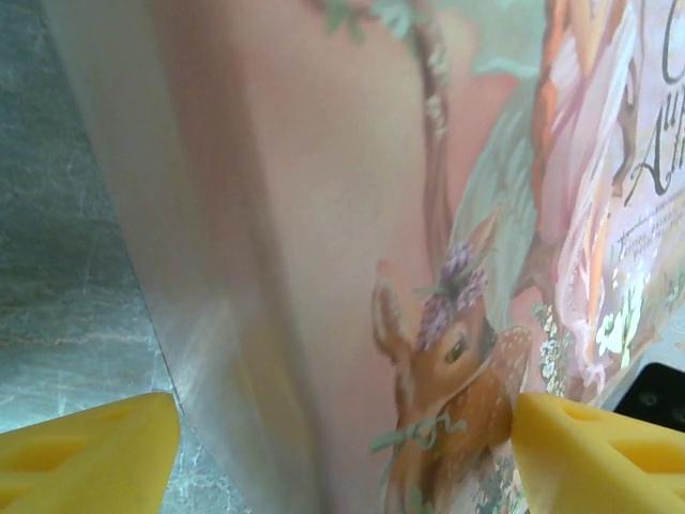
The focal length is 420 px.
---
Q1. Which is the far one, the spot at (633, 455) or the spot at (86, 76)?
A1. spot at (86, 76)

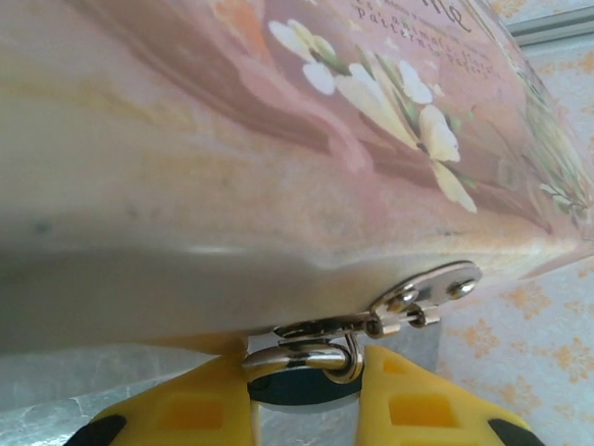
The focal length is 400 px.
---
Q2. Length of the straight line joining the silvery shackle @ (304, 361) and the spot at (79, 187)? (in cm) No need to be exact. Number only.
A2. 5

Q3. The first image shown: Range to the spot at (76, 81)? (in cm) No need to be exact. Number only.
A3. 10

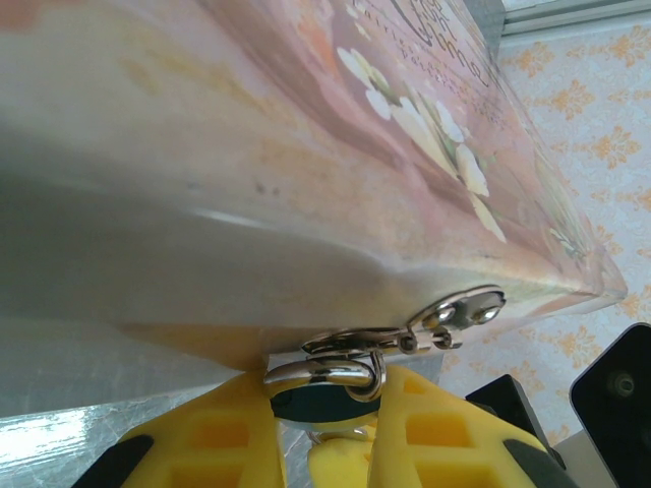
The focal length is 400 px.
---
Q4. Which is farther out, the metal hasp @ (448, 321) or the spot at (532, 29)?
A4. spot at (532, 29)

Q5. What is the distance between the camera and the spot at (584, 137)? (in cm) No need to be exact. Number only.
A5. 58

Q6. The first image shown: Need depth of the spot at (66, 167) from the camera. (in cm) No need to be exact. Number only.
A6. 10

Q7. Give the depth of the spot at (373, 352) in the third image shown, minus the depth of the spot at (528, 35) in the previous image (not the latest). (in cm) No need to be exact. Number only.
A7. -54

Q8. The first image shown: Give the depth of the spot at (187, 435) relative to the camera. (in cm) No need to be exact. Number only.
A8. 14

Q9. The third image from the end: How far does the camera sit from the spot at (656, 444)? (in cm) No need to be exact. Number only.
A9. 7

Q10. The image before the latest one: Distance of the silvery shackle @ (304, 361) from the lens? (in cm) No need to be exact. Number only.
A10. 7

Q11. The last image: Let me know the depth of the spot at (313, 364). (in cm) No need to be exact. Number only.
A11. 8

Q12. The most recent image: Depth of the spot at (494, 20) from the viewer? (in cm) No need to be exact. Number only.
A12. 55

